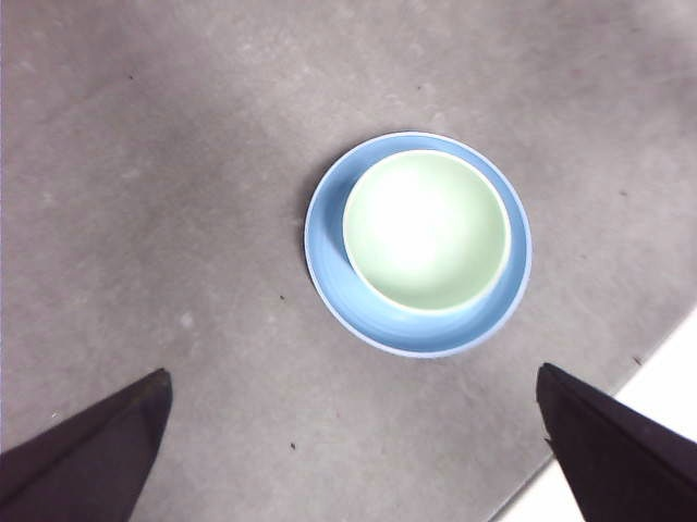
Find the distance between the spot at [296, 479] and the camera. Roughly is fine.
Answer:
The camera is separated from the spot at [296, 479] by 16 inches.
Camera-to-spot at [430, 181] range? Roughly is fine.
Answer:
By my estimate, the spot at [430, 181] is 18 inches from the camera.
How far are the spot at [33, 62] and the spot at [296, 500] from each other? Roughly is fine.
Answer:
Straight-line distance, the spot at [33, 62] to the spot at [296, 500]: 17 inches.
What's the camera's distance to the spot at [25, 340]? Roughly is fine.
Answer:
By my estimate, the spot at [25, 340] is 16 inches from the camera.
